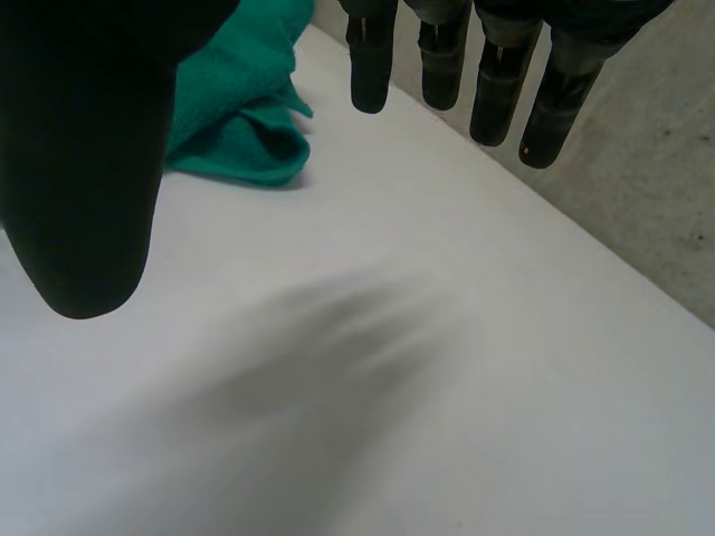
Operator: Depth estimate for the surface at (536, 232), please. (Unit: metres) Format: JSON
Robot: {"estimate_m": 0.528}
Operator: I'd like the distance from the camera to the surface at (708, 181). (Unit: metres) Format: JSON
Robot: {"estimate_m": 0.524}
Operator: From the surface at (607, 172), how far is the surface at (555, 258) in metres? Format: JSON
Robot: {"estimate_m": 0.198}
